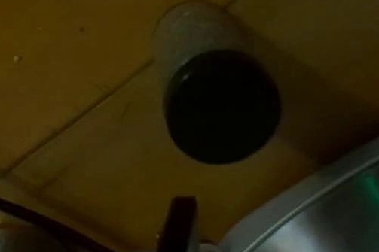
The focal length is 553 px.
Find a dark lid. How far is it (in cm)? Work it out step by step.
Position in the image: (222, 105)
Edge pixels: (177, 146), (262, 69)
Size in the image = √((262 − 177)² + (146 − 69)²) = 115 px
Actual size ≈ 4.4 cm
Depth = focal length × actual size / size in the image = 553 × 4.4 / 115 = 21.2 cm
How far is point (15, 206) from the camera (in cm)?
28.8
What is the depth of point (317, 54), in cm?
30.3
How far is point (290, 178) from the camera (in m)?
0.337
